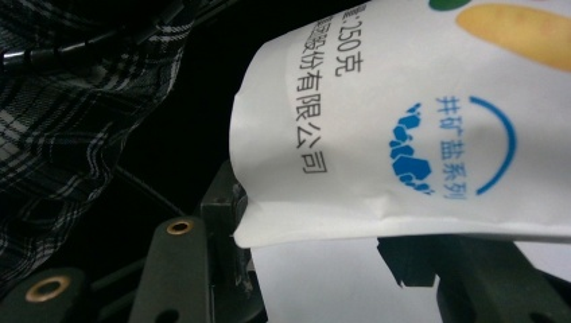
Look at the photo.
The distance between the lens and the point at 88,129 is 6 in.
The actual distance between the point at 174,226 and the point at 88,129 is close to 5 in.
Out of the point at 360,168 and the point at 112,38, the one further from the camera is the point at 112,38.
